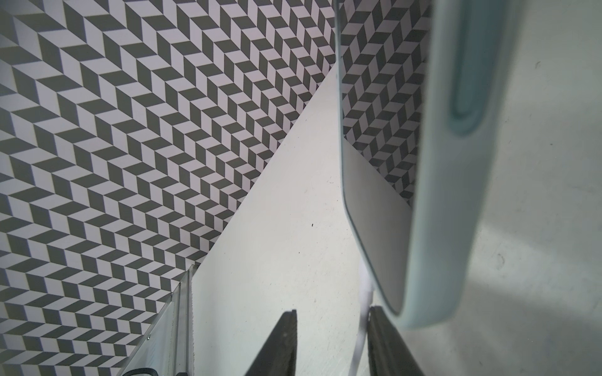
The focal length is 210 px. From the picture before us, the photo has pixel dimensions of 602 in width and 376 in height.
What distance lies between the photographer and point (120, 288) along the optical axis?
0.40m

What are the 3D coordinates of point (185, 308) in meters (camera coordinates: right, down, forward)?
(-0.222, 0.190, 0.373)

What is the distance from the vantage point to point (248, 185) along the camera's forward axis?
45.7 cm

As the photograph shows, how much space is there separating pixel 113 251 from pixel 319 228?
0.40m

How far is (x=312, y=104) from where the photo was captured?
40.0 centimetres

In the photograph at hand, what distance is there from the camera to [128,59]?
1.010 feet

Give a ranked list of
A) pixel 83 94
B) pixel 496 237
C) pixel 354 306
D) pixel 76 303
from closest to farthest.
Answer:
pixel 496 237 → pixel 354 306 → pixel 83 94 → pixel 76 303

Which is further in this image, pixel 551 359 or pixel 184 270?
pixel 184 270

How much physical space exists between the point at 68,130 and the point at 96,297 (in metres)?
0.28

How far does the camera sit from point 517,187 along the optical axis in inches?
4.95

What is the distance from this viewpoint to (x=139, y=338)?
1.470ft

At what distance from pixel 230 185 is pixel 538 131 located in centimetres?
43.6

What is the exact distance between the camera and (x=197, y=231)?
1.441ft

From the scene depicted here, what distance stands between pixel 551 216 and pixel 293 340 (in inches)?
5.64

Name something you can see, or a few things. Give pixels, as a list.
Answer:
- phone [456, 163]
- thin white cable [366, 295]

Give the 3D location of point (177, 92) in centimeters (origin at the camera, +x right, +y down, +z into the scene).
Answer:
(-21.9, -15.6, 34.6)

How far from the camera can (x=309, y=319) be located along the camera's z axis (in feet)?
0.63

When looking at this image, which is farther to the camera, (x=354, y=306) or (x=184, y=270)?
(x=184, y=270)
